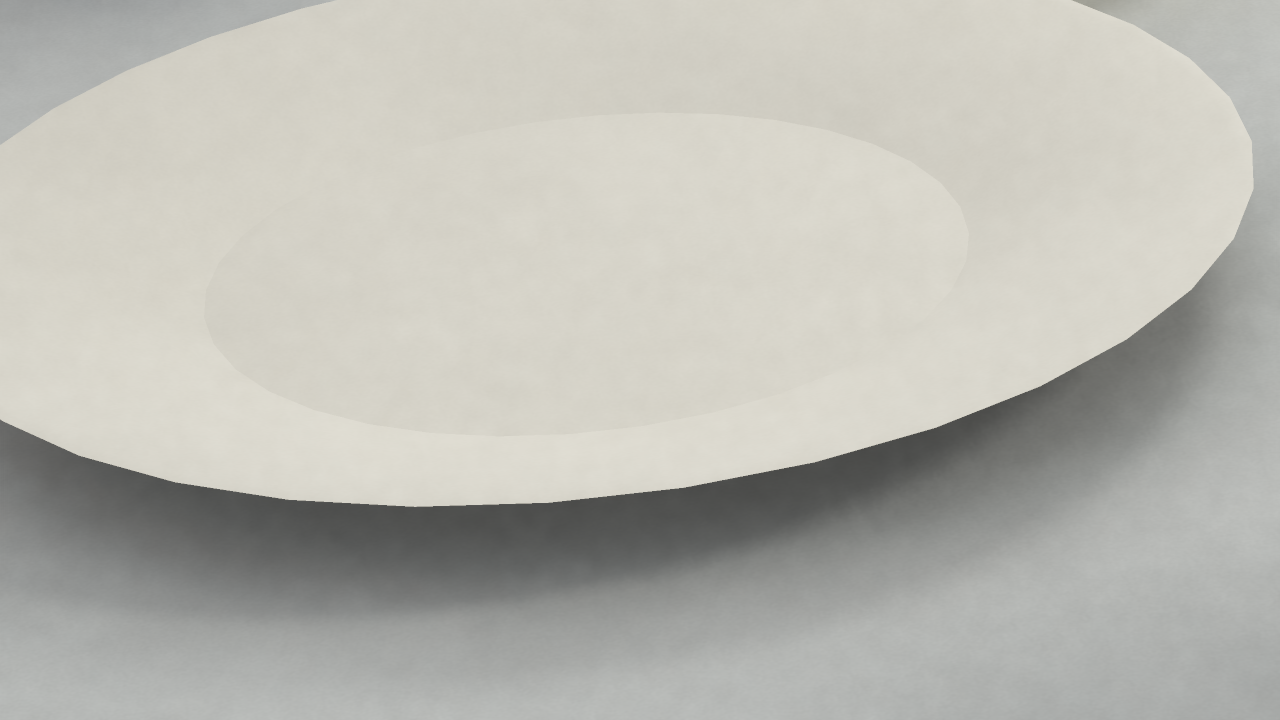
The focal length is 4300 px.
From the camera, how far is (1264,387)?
29.27 inches

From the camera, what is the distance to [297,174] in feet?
2.807

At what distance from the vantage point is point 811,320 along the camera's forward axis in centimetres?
77.6

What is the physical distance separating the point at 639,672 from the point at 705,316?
122 mm

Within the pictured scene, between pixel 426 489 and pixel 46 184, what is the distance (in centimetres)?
16.8

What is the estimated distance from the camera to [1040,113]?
833mm

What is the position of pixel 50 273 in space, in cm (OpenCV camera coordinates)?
(-11.1, -1.6, 80.5)

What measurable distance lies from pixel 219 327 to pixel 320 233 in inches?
1.69

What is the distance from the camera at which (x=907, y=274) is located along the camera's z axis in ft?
2.590

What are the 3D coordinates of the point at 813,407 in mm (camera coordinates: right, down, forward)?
(29, 8, 729)

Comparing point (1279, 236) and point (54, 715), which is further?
point (1279, 236)

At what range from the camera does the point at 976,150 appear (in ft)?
2.726

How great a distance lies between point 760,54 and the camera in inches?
34.61

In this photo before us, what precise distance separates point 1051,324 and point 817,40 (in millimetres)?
153

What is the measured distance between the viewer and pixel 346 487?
70.3 centimetres

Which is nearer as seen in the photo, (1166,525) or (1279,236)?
(1166,525)

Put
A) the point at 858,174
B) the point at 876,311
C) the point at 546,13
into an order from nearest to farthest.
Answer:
the point at 876,311, the point at 858,174, the point at 546,13
